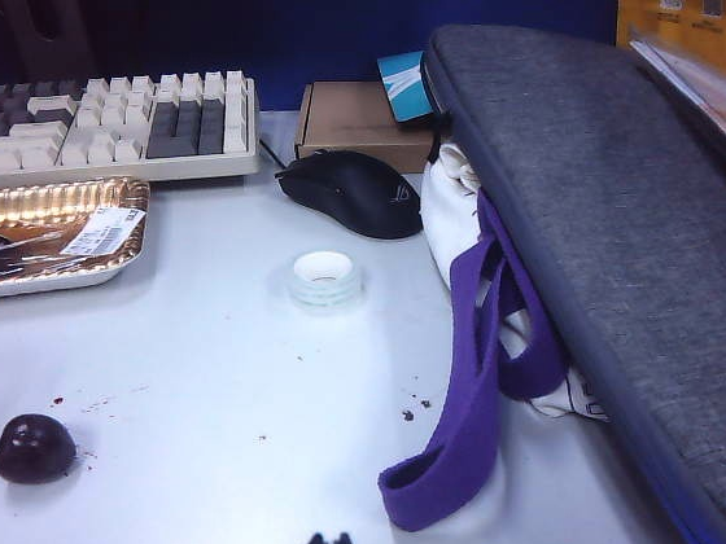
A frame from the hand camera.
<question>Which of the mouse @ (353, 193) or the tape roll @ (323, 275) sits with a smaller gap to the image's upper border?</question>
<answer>The mouse.</answer>
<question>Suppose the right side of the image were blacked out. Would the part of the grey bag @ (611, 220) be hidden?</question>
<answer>Yes.</answer>
